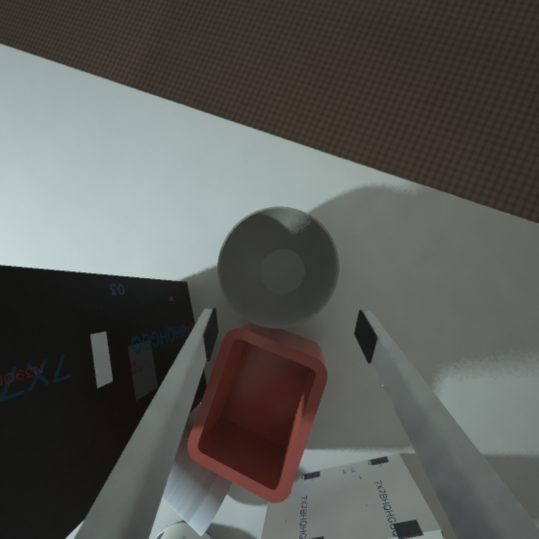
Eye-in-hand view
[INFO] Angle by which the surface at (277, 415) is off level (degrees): 0 deg
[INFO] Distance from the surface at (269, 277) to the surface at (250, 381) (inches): 4.3 inches
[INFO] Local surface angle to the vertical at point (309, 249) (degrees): 46 deg
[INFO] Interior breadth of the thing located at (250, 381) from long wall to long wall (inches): 2.8 inches
